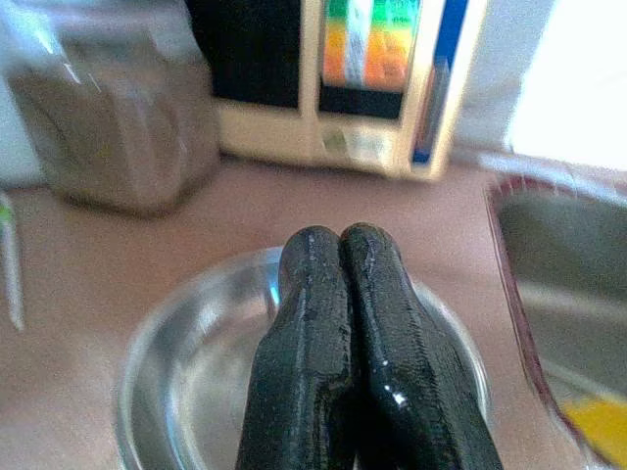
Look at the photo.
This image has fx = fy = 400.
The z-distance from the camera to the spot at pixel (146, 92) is 25.5 cm.
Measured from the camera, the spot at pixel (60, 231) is 29.5 cm away.
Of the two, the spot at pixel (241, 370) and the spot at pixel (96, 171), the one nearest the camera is the spot at pixel (241, 370).
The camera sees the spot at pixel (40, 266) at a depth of 26.5 cm.
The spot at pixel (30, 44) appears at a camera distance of 24.3 cm.
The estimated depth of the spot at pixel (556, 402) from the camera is 21.1 cm.
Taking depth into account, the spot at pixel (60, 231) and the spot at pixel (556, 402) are 34.6 cm apart.
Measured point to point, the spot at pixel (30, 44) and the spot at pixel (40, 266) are 14.1 cm apart.
